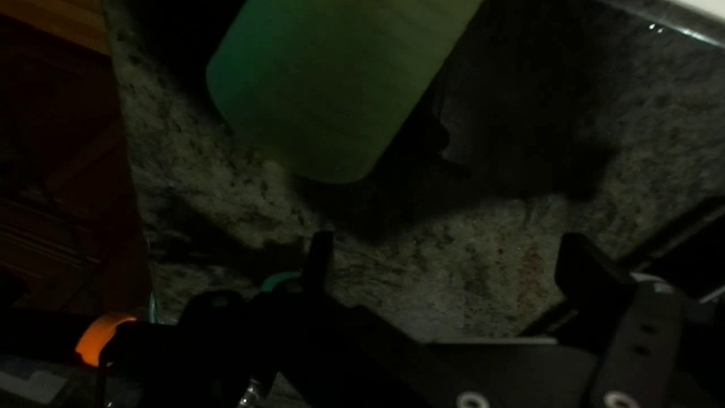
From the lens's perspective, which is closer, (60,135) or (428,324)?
(428,324)

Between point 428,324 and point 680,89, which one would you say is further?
point 428,324

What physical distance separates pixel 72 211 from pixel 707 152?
1045 millimetres

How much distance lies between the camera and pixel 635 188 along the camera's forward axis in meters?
0.203

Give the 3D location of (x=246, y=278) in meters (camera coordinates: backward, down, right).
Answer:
(-0.343, 0.060, -0.099)

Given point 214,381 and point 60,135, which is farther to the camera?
point 60,135

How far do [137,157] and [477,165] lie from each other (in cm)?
21.6

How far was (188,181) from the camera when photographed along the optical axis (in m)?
0.278

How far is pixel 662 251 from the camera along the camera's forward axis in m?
0.224

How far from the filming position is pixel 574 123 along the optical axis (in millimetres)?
189

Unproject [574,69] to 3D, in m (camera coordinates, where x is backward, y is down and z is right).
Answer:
(-0.174, -0.057, 0.087)

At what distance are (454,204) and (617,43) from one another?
0.356ft

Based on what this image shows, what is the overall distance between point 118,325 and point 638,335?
0.254 metres

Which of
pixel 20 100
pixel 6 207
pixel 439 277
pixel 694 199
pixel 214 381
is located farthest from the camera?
pixel 20 100

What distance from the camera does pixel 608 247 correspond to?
231 mm

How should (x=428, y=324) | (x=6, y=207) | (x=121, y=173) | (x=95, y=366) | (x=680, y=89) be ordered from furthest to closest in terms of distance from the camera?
(x=121, y=173) > (x=6, y=207) > (x=428, y=324) > (x=95, y=366) > (x=680, y=89)

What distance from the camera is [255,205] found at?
0.911ft

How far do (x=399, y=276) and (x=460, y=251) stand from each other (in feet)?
0.171

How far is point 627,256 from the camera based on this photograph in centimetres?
23.2

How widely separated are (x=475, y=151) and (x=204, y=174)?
0.171 metres

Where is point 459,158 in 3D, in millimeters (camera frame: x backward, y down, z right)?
(-216, -25, 48)

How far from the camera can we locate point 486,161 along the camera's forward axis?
213 millimetres

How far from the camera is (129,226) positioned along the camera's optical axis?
0.902 m
